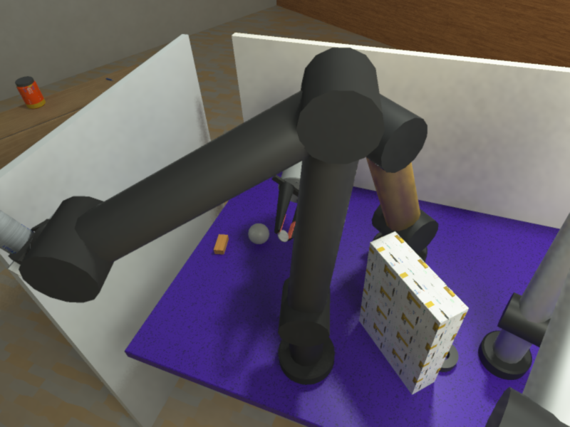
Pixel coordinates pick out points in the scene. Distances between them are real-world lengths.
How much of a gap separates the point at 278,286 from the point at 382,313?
0.301m

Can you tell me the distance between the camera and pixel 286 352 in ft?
2.883

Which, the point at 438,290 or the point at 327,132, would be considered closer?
the point at 327,132

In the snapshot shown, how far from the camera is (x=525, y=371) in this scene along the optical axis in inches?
32.63

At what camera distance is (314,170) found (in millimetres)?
501

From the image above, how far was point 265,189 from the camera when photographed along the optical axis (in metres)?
1.305

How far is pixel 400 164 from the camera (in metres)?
0.741

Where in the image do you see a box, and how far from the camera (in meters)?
[408,312], 0.728 meters

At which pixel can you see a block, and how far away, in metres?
(221, 244), 1.129 metres

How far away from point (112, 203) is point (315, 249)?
10.80 inches

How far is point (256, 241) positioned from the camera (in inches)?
43.89

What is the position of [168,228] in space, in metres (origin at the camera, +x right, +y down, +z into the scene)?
(-0.137, 0.018, 0.492)

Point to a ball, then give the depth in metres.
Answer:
[258,233], 1.106 metres

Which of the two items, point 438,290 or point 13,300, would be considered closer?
point 438,290

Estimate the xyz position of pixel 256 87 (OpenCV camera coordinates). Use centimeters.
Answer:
(-7.9, -35.6, 117.7)

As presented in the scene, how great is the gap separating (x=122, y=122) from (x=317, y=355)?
697mm

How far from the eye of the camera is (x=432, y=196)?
1212 millimetres

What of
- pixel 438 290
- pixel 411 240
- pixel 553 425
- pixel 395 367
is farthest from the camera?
pixel 411 240

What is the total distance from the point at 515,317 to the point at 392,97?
58.2cm

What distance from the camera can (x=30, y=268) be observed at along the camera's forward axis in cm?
47.4
